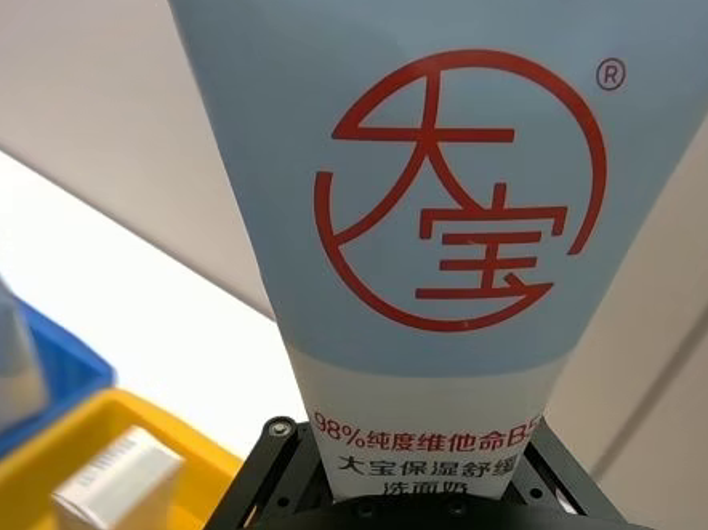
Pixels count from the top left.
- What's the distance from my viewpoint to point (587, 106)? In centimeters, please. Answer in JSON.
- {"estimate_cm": 7.1}
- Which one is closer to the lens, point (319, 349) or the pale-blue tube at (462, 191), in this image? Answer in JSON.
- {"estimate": "pale-blue tube at (462, 191)"}
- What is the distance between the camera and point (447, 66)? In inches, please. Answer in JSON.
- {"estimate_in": 2.7}
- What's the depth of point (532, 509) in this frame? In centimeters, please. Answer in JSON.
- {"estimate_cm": 11.4}
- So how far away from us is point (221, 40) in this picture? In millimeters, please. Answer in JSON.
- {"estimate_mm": 71}
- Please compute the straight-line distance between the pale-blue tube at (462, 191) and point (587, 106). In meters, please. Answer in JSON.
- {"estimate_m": 0.017}
